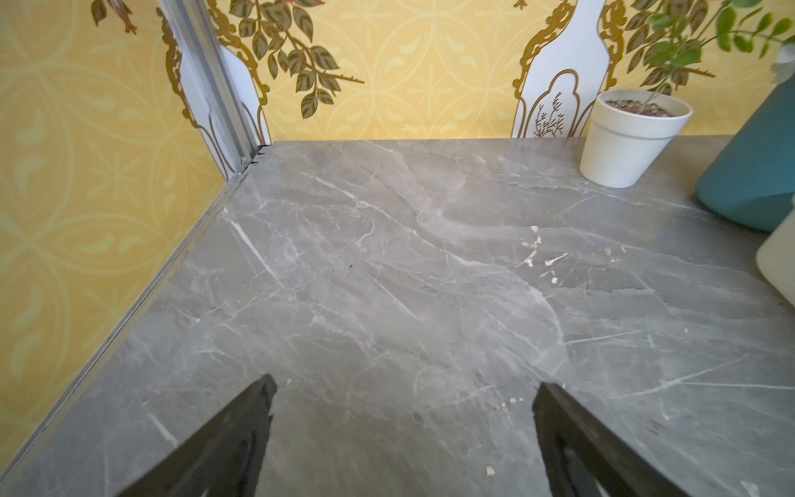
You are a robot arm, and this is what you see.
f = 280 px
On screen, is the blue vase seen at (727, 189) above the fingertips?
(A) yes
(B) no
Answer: (A)
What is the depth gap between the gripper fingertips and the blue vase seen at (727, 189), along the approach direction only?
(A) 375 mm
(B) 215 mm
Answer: (B)
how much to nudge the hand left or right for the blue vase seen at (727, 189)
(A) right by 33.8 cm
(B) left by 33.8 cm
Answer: (A)
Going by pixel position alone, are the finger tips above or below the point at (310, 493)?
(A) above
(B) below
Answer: (A)
